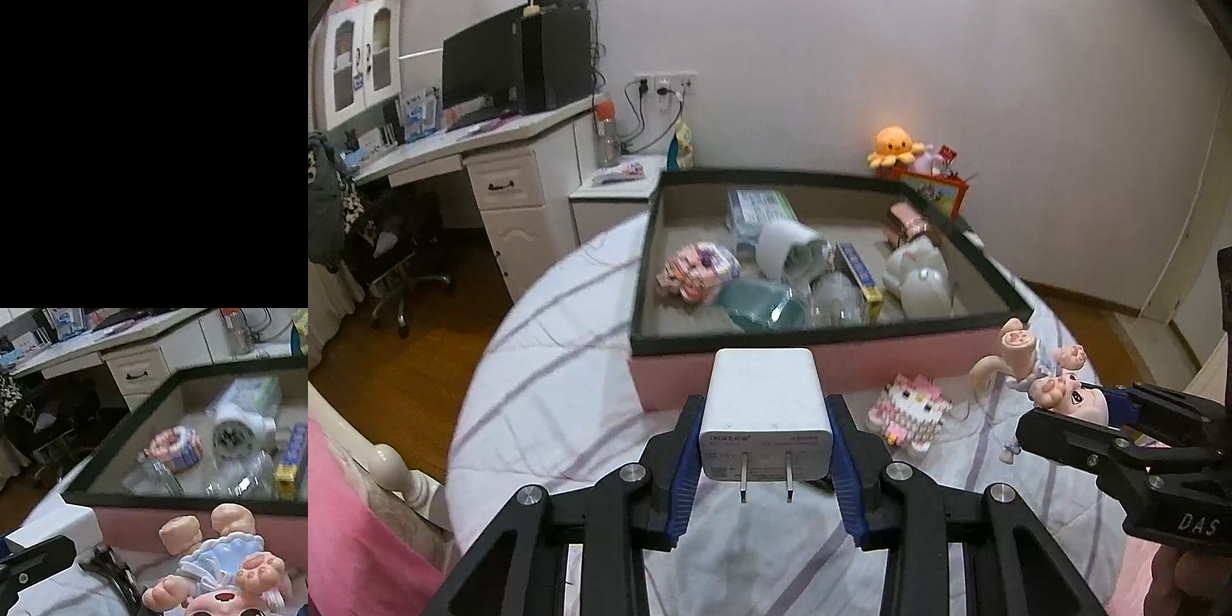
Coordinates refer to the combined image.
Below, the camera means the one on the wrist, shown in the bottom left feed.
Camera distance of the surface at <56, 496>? I'd say 0.397 meters.
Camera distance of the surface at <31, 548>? I'd say 0.167 meters.
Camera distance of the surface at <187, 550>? I'd say 0.115 meters.
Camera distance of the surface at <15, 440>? I'd say 1.872 meters.
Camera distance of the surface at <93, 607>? I'd say 0.235 meters.
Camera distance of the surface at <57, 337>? I'd say 2.329 meters.
